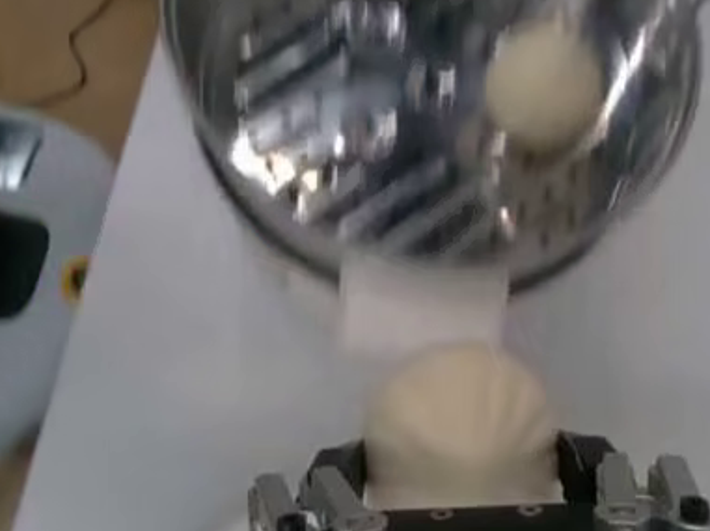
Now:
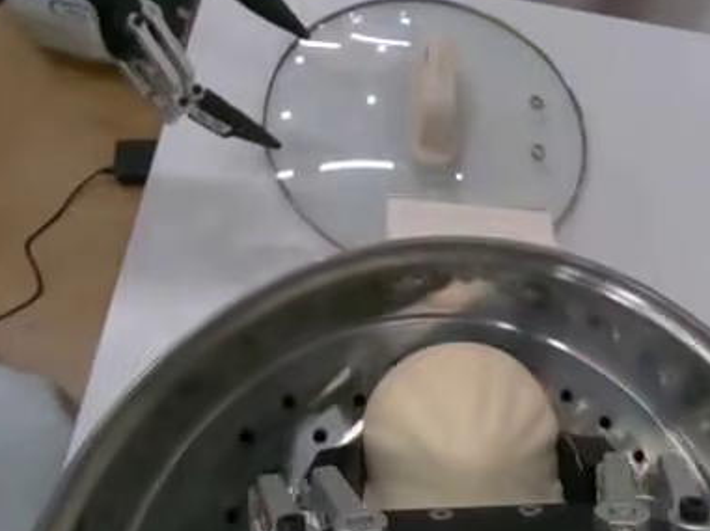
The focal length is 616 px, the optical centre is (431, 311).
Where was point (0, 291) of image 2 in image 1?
[47, 78]
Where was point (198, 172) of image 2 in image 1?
out of view
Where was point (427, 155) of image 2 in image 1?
out of view
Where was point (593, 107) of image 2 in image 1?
out of view
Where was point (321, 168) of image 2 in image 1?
out of view
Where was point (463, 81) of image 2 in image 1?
out of view
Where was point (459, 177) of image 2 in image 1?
out of view
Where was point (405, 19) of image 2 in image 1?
out of view
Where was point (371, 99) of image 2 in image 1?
out of view
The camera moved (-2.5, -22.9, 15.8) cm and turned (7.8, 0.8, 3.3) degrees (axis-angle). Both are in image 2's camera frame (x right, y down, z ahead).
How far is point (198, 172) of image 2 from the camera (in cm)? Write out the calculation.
Same point in image 1: out of view, so can't triangulate
Depth: about 49.4 cm
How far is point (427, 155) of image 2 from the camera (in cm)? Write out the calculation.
Same point in image 1: out of view, so can't triangulate
Depth: about 47.7 cm
